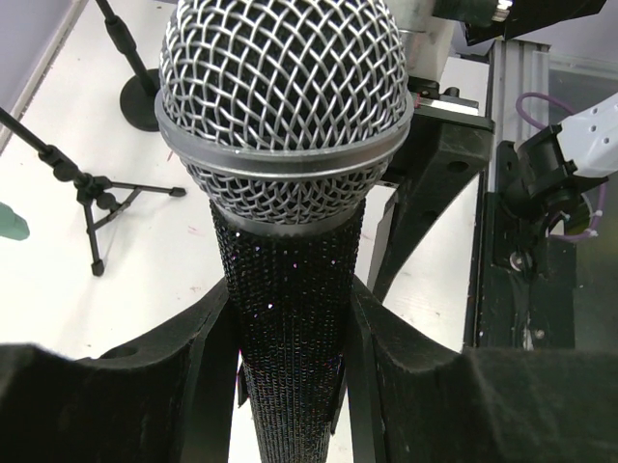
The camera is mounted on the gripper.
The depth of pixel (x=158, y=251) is 51.5 cm.
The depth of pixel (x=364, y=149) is 6.8 cm.
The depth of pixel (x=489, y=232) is 53.0 cm.
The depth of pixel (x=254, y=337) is 11.3 cm.
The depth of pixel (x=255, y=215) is 7.7 cm.
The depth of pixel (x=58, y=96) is 59.3 cm.
